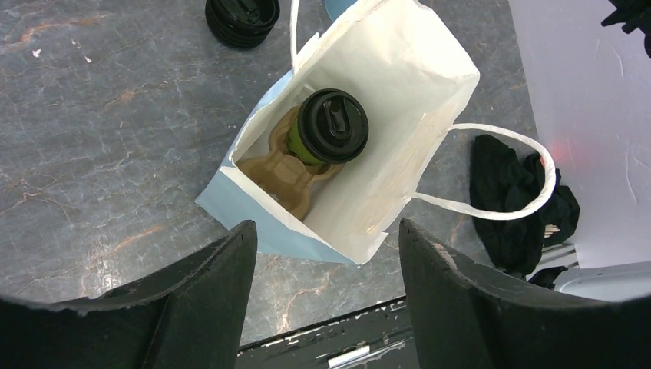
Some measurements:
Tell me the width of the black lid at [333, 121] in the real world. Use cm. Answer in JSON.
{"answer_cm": 8.5}

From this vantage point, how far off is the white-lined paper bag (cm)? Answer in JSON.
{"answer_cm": 33.6}

